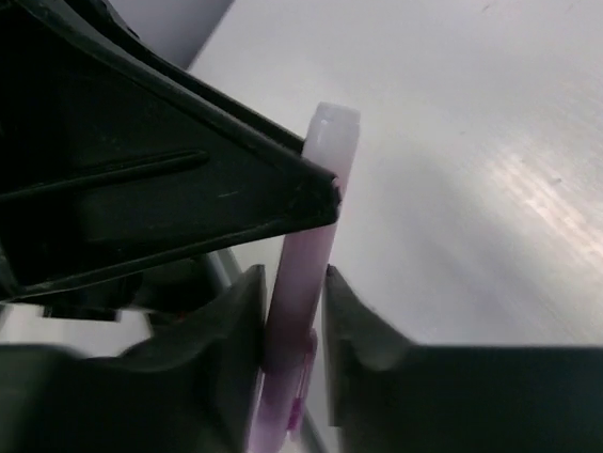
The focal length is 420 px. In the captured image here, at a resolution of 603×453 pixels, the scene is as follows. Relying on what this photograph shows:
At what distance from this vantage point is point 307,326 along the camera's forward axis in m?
0.127

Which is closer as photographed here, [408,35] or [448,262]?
[448,262]

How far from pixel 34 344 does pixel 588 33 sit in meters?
0.283

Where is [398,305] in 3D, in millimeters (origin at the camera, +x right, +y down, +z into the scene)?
(60, 48, 258)

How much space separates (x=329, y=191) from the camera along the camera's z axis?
0.357ft

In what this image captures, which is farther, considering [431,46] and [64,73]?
[431,46]

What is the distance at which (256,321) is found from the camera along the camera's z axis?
0.411 ft

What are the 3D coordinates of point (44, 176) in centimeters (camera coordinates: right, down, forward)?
(-6.3, -1.2, 10.3)

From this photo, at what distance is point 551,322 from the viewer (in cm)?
20.3

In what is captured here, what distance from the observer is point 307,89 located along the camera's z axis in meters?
0.357

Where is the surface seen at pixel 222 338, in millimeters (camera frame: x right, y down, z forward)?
(-16, 22, 84)

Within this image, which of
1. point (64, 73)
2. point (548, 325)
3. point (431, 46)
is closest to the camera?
point (64, 73)

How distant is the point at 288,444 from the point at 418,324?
12.4 cm

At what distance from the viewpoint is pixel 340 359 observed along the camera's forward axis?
0.227 ft

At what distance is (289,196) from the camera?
0.108m

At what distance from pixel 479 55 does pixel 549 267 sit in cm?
14.0

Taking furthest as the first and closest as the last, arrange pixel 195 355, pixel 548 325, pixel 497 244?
pixel 497 244, pixel 548 325, pixel 195 355

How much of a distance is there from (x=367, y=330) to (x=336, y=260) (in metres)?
0.209

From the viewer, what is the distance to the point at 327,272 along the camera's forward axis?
5.19 inches

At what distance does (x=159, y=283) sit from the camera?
359 millimetres

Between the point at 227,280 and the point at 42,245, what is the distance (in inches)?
10.55

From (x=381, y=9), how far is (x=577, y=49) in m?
0.152

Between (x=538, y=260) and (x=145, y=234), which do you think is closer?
(x=145, y=234)
